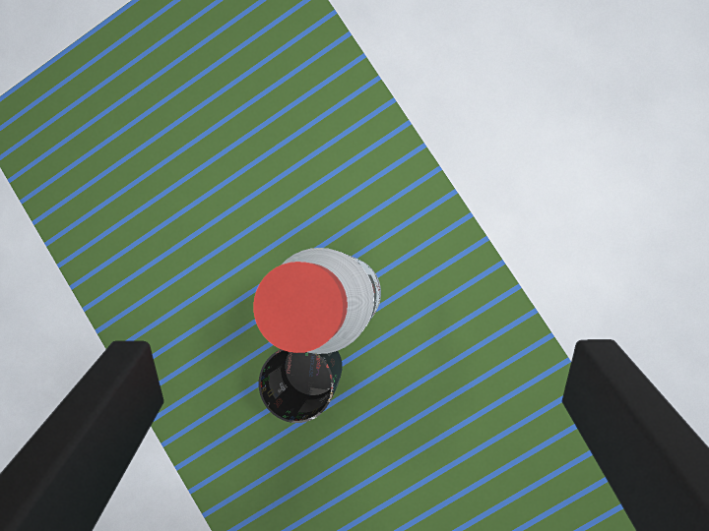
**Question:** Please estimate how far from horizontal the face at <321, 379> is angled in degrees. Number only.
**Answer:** 0

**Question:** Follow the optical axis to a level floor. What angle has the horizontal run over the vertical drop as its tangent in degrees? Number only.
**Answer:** 6

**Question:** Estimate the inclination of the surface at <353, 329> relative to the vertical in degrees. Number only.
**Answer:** 20

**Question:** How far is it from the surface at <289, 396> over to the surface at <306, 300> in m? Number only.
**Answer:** 0.128

